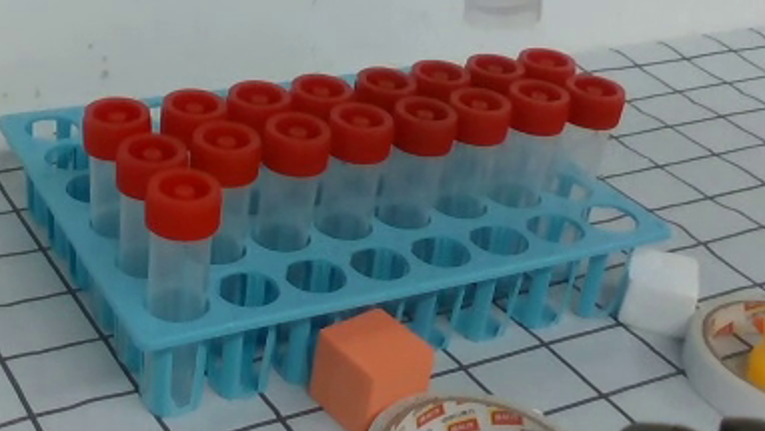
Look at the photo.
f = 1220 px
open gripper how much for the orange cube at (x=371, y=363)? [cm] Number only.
4.9
